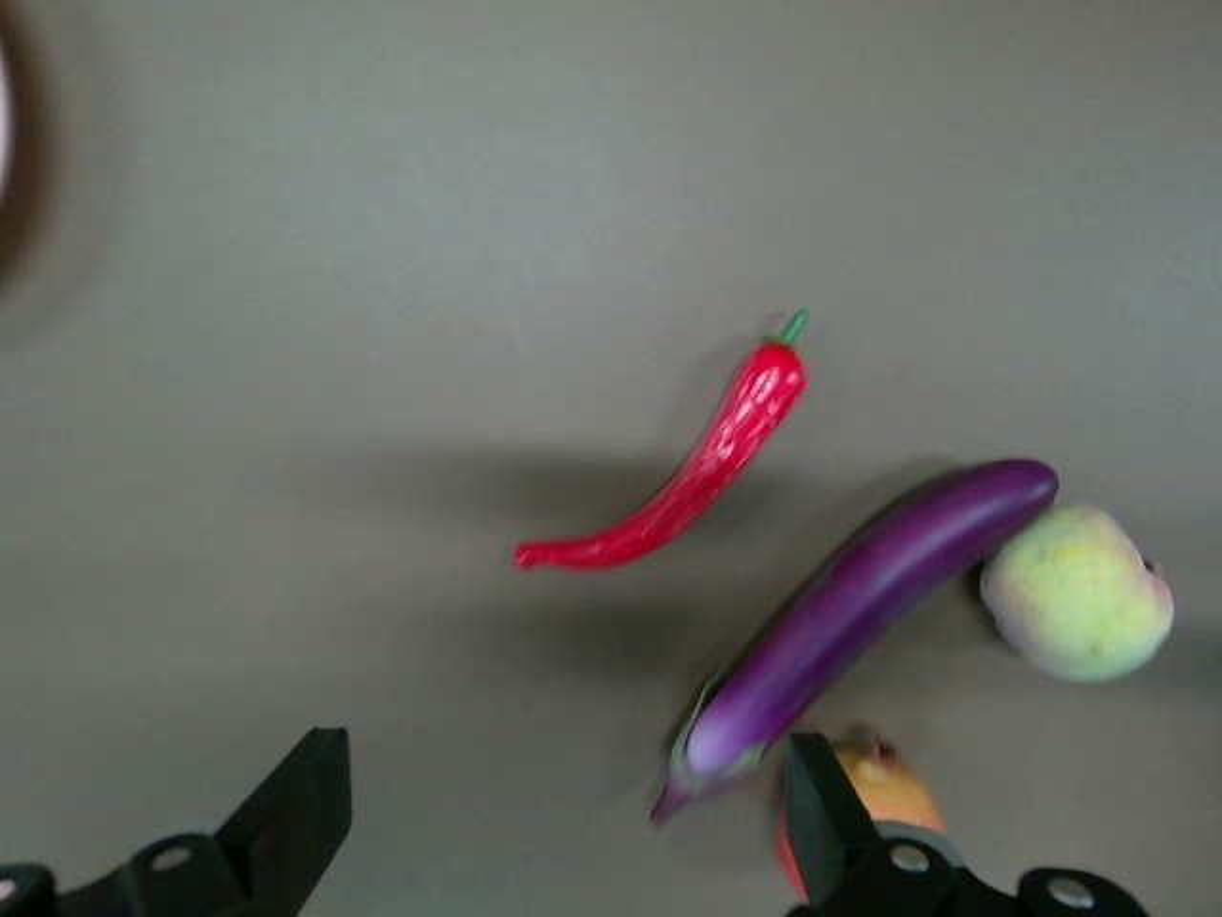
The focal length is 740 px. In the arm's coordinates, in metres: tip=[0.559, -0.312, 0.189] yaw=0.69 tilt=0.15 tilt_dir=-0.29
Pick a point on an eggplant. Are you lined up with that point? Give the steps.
Eggplant: pixel (965, 514)
Going straight down, the gripper lands at: (560, 512)
Gap right in the picture: about 0.184 m
Gap up in the picture: about 0.000 m
Picture right, in the arm's axes = (cos(yaw), sin(yaw)) = (cos(0.69), sin(0.69)) = (0.771, 0.637)
Picture up, in the arm's axes = (-sin(yaw), cos(yaw)) = (-0.637, 0.771)
Move = gap right * picture right + gap up * picture up = 0.184 * (0.771, 0.637) + 0.000 * (-0.637, 0.771) = (0.142, 0.117) m
New position = tip + move = (0.559, -0.312) + (0.142, 0.117) = (0.701, -0.195) m
Length of the move = sqrt(0.142^2 + 0.117^2) = 0.184 m
Lined up (within 0.02 m)? 0.184 >= 0.02, so no
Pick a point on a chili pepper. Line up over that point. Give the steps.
Chili pepper: pixel (766, 386)
Going straight down, the gripper lands at: (560, 512)
Gap right in the picture: about 0.092 m
Gap up in the picture: about 0.059 m
Picture right, in the arm's axes = (cos(yaw), sin(yaw)) = (cos(0.69), sin(0.69)) = (0.771, 0.637)
Picture up, in the arm's axes = (-sin(yaw), cos(yaw)) = (-0.637, 0.771)
Move = gap right * picture right + gap up * picture up = 0.092 * (0.771, 0.637) + 0.059 * (-0.637, 0.771) = (0.033, 0.104) m
New position = tip + move = (0.559, -0.312) + (0.033, 0.104) = (0.592, -0.208) m
Length of the move = sqrt(0.033^2 + 0.104^2) = 0.109 m
Lined up to begin with (within 0.02 m)? 0.109 >= 0.02, so no
